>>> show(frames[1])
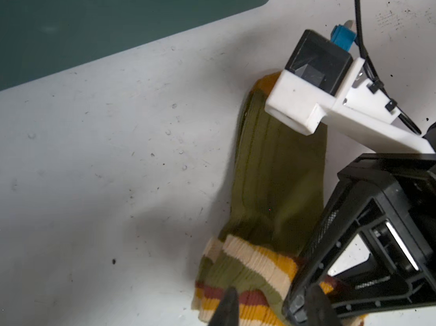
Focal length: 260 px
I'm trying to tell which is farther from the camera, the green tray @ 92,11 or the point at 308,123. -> the green tray @ 92,11
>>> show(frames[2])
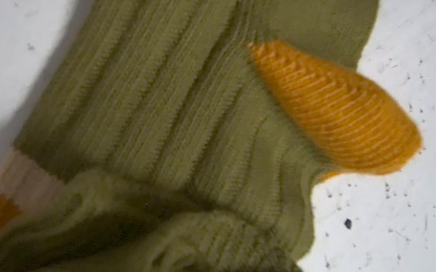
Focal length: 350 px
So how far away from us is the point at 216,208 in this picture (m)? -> 0.098 m
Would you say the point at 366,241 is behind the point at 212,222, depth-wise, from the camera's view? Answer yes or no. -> yes
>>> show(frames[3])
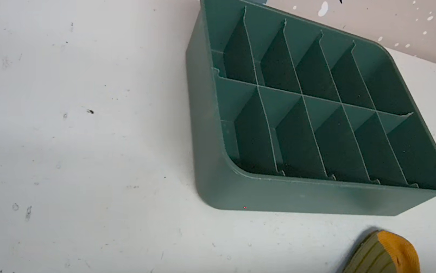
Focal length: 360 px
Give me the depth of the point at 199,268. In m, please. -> 0.337 m
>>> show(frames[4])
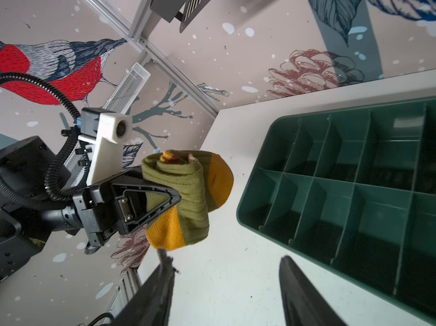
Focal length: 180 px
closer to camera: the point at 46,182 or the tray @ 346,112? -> the point at 46,182
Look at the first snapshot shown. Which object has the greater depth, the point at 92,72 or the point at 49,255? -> the point at 92,72
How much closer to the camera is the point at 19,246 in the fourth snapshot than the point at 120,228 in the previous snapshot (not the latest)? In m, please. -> 0.095 m
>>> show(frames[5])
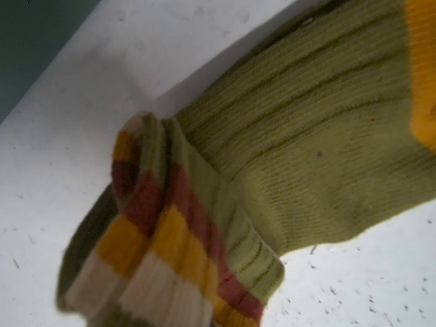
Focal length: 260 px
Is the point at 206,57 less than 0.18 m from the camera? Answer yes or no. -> yes
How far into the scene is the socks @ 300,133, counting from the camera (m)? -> 0.104 m
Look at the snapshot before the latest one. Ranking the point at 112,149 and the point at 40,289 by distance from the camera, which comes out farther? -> the point at 40,289
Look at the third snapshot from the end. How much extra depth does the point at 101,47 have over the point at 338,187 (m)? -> 0.083 m
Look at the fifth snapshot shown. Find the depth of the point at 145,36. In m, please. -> 0.102 m
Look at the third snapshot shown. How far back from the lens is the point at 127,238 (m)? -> 0.327 m
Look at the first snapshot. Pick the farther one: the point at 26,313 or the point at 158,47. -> the point at 158,47
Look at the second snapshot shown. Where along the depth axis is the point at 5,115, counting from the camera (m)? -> 0.081 m
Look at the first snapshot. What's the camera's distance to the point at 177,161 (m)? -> 0.213 m
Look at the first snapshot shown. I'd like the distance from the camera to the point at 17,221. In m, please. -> 0.191 m
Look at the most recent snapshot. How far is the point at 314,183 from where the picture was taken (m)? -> 0.114 m
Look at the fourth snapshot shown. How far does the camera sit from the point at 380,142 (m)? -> 0.307 m
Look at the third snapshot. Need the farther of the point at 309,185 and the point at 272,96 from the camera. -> the point at 272,96
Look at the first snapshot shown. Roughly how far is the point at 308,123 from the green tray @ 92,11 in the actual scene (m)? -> 0.140 m
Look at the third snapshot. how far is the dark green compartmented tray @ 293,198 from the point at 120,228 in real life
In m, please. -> 0.164 m
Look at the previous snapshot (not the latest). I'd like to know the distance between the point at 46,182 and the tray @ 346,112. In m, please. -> 0.439 m
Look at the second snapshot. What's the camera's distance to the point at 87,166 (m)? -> 0.083 m
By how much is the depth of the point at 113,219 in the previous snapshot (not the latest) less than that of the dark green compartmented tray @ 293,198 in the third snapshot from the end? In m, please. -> 0.135 m
